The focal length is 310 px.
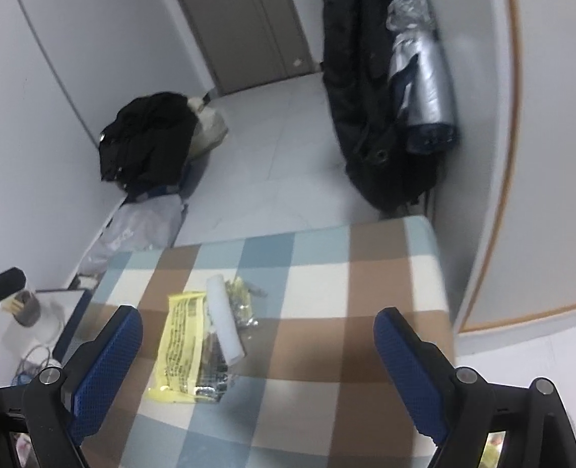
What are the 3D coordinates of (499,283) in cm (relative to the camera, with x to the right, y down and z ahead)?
(32.4, 7.8, 39.0)

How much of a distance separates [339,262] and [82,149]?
52.53 inches

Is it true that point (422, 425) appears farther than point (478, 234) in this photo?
No

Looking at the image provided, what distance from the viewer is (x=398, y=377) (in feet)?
0.29

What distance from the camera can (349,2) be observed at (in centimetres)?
31.8

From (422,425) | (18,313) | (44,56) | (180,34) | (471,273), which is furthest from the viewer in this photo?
(180,34)

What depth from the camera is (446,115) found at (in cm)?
32.6

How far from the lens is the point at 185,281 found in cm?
36.3

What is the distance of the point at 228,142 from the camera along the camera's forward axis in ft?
5.46

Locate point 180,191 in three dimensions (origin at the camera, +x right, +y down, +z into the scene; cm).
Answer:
(-51.4, -20.2, 141.5)

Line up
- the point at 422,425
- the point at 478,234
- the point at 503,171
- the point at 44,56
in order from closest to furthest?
the point at 422,425
the point at 503,171
the point at 478,234
the point at 44,56

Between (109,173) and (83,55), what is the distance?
27.44 inches

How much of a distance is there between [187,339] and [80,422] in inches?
9.94

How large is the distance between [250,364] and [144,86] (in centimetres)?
186.2

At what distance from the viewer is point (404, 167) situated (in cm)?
44.5

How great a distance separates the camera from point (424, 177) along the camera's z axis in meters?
0.47

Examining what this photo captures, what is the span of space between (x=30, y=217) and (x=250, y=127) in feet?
4.21

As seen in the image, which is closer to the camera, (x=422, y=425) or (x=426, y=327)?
(x=422, y=425)

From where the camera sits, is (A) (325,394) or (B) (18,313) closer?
(A) (325,394)

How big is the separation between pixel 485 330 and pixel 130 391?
575 mm

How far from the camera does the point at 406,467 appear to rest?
166mm

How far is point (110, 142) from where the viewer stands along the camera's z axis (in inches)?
44.86

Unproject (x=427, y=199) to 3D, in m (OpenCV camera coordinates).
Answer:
(0.292, -0.069, 0.601)
